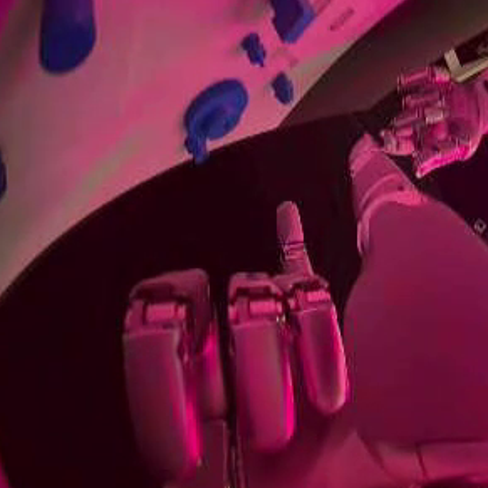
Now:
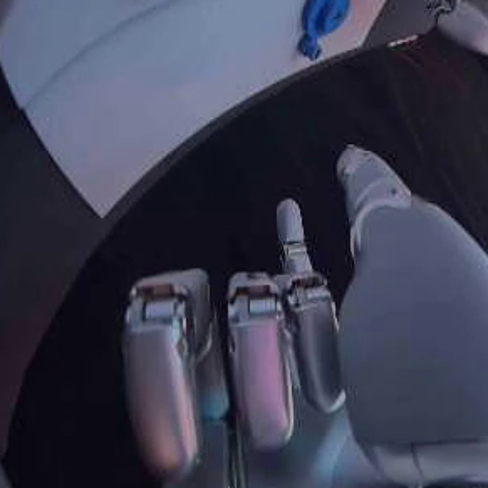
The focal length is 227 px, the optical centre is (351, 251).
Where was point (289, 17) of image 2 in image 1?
[168, 124]
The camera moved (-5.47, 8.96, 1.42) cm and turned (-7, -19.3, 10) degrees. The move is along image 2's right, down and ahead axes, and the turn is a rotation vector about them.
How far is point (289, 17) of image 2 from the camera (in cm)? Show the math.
In image 1: (168, 124)
Lens distortion: too large to triangulate
Estimated depth ≈ 15.8 cm
